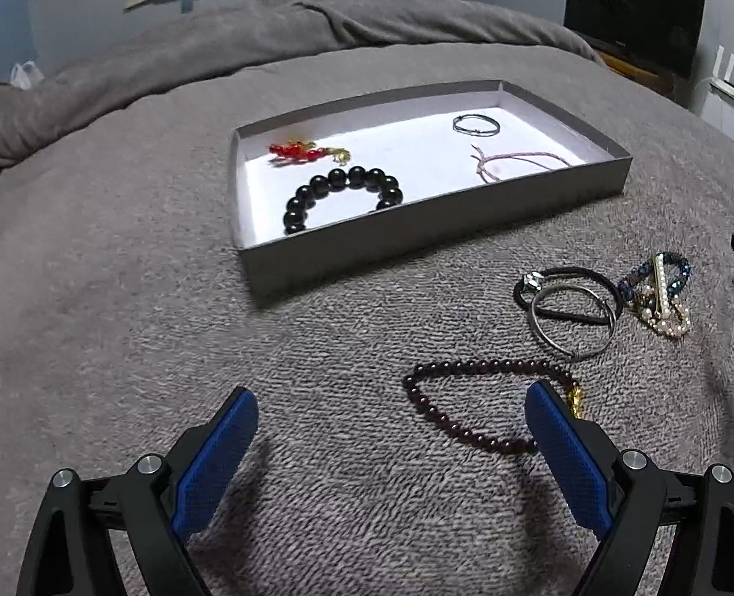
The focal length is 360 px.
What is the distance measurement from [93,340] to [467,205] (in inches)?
9.72

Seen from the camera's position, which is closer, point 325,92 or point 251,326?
point 251,326

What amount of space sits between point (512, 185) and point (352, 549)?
198 mm

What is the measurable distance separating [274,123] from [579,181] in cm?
26.2

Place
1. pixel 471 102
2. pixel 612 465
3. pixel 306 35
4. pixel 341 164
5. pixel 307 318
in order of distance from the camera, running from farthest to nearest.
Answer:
pixel 306 35
pixel 471 102
pixel 341 164
pixel 307 318
pixel 612 465

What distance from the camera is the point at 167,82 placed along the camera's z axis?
1.782 ft

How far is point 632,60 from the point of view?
925mm

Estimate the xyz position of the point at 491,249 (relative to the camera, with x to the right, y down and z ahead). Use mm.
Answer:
(72, -28, 195)

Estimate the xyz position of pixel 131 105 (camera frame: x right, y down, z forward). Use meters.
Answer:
(-0.491, -0.385, 0.527)

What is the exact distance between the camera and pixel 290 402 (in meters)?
0.146

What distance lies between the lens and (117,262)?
22.5 cm

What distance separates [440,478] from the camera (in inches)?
4.62

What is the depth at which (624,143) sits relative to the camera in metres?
0.297

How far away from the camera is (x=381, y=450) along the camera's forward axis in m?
0.127

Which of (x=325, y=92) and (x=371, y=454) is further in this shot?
(x=325, y=92)

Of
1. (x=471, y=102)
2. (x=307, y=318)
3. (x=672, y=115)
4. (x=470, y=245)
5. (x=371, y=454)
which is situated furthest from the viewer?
(x=672, y=115)

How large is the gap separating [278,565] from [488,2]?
273.2cm

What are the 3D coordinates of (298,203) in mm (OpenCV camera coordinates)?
(-46, -63, 229)

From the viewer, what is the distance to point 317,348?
0.531 feet

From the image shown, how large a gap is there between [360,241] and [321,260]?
2.3 centimetres

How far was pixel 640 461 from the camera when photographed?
0.196 feet

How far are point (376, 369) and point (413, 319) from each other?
32 millimetres

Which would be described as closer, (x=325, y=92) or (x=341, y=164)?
(x=341, y=164)
